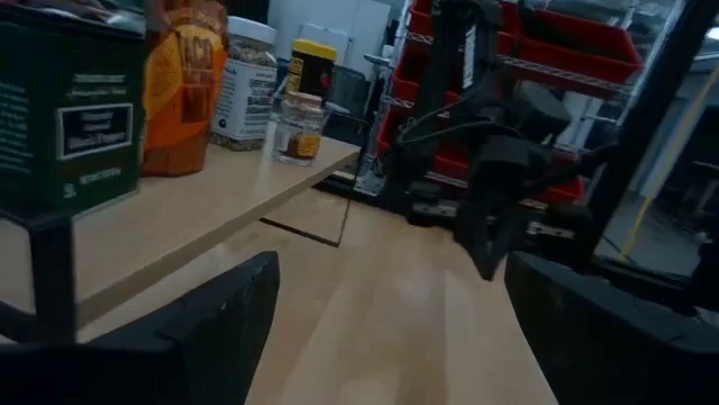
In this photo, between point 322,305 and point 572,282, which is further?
point 322,305

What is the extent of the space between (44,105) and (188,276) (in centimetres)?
27.5

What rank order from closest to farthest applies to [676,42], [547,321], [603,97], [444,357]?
[547,321]
[444,357]
[676,42]
[603,97]

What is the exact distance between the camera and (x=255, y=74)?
1.012 ft

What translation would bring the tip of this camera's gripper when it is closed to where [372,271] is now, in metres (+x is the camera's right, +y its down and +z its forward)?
(0.004, 0.068, 0.376)

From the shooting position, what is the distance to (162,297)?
13.37 inches

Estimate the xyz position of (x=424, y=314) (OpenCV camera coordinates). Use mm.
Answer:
(72, 126, 421)

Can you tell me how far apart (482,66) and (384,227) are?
0.980ft

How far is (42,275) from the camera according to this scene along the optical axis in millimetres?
103

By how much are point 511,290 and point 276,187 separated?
0.195 meters

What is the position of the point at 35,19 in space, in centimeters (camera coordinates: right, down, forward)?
(-11.8, -6.7, 13.0)

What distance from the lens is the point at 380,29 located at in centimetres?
365.0

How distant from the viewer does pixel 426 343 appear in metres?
0.375

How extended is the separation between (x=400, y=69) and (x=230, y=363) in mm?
2092

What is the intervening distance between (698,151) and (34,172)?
16.611ft

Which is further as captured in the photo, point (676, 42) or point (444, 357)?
point (676, 42)

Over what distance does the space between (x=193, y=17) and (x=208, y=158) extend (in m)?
0.105

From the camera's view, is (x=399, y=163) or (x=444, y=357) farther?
(x=399, y=163)

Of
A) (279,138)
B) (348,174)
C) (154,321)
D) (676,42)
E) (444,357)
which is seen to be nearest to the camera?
(154,321)

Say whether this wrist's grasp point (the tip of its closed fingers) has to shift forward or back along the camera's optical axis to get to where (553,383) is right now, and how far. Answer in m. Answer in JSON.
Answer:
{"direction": "back", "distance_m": 0.024}

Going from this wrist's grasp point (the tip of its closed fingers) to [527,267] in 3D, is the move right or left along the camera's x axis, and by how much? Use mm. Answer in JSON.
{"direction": "right", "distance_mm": 33}

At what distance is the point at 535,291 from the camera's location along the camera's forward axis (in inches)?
3.62

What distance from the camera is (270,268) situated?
97mm

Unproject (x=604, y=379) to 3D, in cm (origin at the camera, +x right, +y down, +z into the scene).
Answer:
(4.7, 3.4, 7.0)

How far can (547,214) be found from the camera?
1.262 ft

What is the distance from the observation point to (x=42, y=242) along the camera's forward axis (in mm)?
99

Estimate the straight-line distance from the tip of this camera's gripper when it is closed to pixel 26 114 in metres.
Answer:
0.148
